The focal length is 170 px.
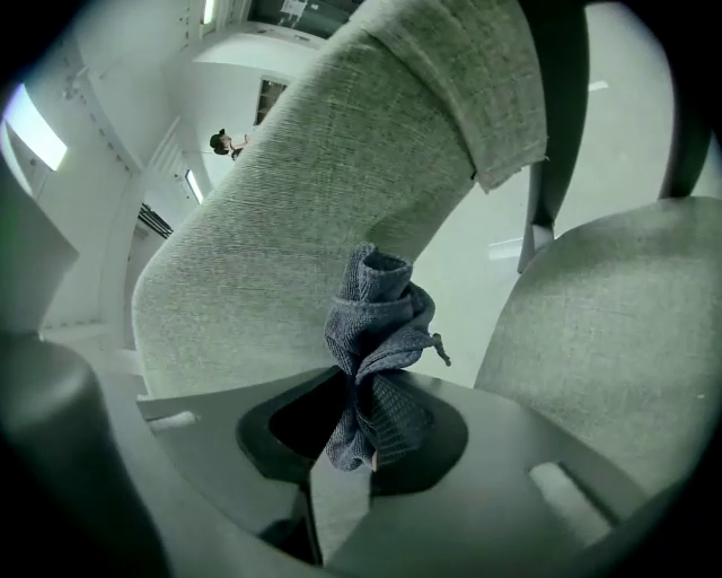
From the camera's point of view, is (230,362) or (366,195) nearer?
(366,195)

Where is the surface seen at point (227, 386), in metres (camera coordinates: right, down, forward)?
(-0.124, 0.097, 0.124)

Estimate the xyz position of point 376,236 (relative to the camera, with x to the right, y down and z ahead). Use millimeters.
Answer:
(12, -31, 109)

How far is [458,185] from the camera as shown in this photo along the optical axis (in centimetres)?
8.8

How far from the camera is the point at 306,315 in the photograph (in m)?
0.130

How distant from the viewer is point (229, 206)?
0.248 feet

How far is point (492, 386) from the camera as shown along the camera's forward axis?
0.143m

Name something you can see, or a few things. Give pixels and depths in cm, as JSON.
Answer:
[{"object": "bunched dark blue cloth", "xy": [378, 329], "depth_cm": 9.4}]

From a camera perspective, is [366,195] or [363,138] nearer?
[363,138]

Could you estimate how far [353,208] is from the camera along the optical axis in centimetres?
9.1

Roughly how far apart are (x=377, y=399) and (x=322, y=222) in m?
0.106

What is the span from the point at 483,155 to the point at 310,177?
0.088m

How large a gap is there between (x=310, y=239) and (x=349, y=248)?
0.026m

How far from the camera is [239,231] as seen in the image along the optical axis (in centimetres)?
8.5

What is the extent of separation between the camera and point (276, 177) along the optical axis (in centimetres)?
7.0

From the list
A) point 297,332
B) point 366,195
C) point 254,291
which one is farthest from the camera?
point 297,332

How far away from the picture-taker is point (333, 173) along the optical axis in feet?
0.241

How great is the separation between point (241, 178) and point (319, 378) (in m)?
0.110
